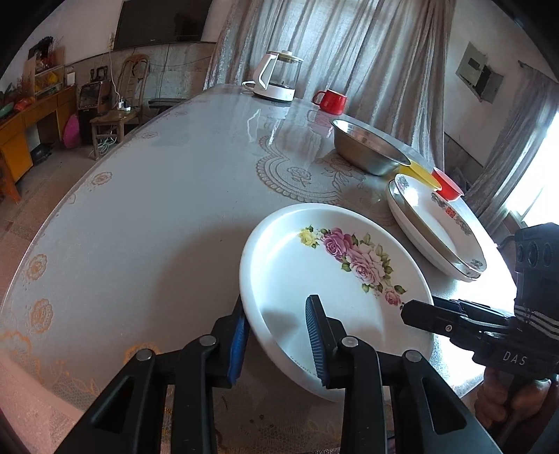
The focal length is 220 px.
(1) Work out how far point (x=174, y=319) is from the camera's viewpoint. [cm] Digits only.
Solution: 11.1
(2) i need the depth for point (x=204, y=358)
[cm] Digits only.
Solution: 6.6
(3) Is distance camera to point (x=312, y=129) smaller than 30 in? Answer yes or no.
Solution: Yes
